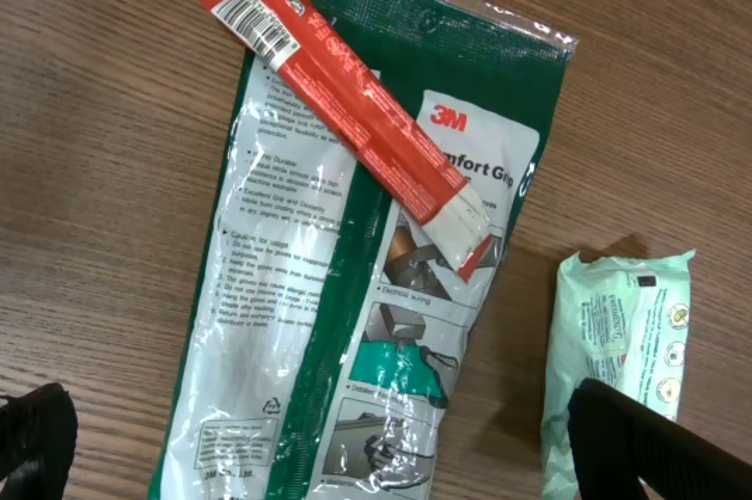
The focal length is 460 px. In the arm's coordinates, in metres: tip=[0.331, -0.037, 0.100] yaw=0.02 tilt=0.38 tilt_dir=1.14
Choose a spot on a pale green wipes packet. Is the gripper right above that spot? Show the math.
Pale green wipes packet: pixel (623, 297)
Going straight down, the gripper lands at: (289, 299)
Gap right in the image ≈ 0.150 m
Gap up in the image ≈ 0.000 m
Image right, in the arm's axes = (cos(yaw), sin(yaw)) = (cos(0.02), sin(0.02)) = (1.000, 0.020)
Image up, in the arm's axes = (-sin(yaw), cos(yaw)) = (-0.020, 1.000)
Move = gap right * image right + gap up * image up = 0.150 * (1.000, 0.020) + 0.000 * (-0.020, 1.000) = (0.150, 0.003) m
Goal = tip + move = (0.331, -0.037) + (0.150, 0.003) = (0.481, -0.034) m
Length of the move = sqrt(0.150^2 + 0.003^2) = 0.150 m
Lined up (within 0.02 m)? 0.150 >= 0.02, so no
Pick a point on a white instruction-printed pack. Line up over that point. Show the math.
White instruction-printed pack: pixel (336, 309)
Going straight down, the gripper lands at: (289, 299)
Gap right in the image ≈ 0.021 m
Gap up in the image ≈ -0.005 m
Image right, in the arm's axes = (cos(yaw), sin(yaw)) = (cos(0.02), sin(0.02)) = (1.000, 0.020)
Image up, in the arm's axes = (-sin(yaw), cos(yaw)) = (-0.020, 1.000)
Move = gap right * image right + gap up * image up = 0.021 * (1.000, 0.020) + (-0.005) * (-0.020, 1.000) = (0.021, -0.005) m
Goal = tip + move = (0.331, -0.037) + (0.021, -0.005) = (0.352, -0.042) m
Length of the move = sqrt(0.021^2 + (-0.005)^2) = 0.022 m
Lined up to begin with (within 0.02 m)? 0.022 >= 0.02, so no
